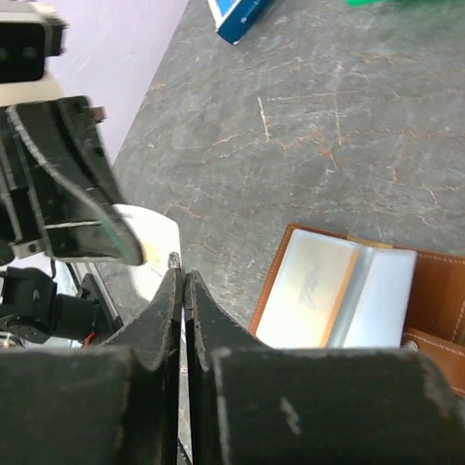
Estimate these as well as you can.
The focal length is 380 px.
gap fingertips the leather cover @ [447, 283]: 152 mm
